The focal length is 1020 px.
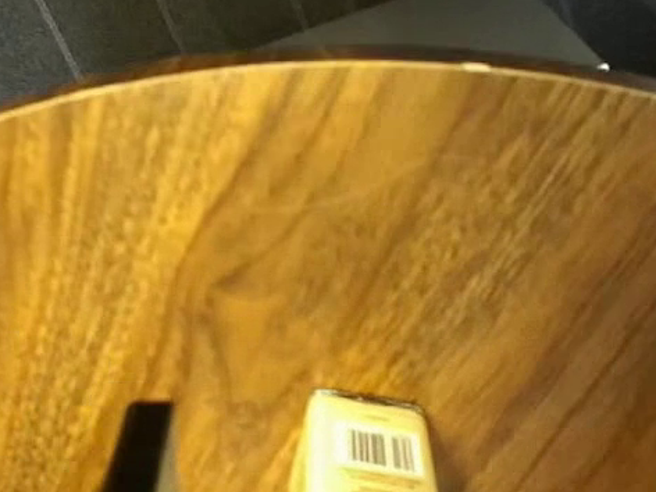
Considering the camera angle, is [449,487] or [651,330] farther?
[449,487]

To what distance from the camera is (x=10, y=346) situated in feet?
1.165

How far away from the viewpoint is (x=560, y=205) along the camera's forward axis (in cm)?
33.6

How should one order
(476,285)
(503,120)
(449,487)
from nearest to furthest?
(503,120), (476,285), (449,487)

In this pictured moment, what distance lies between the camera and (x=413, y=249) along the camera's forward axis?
1.119ft

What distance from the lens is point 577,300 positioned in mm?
350

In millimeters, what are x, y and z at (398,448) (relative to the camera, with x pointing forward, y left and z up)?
(333, -23, -67)

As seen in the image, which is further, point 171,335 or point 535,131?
point 171,335

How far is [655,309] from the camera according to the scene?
0.351 metres

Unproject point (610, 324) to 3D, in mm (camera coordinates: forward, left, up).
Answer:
(353, -95, -27)

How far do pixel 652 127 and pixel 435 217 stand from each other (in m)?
0.071

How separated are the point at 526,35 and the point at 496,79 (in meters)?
0.761

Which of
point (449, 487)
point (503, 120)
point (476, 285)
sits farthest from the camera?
point (449, 487)

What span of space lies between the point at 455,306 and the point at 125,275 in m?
0.113

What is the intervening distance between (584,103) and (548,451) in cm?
12.9

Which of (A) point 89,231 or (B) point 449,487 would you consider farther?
(B) point 449,487

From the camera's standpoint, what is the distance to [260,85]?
31.8cm

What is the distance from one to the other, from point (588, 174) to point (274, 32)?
1.094 metres

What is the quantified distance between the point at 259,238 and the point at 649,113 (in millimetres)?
127

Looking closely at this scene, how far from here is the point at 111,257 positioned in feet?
1.120

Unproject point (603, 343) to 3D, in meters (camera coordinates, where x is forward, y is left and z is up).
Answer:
(0.356, -0.094, -0.034)

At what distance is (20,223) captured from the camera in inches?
13.21

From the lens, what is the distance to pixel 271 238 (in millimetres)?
339
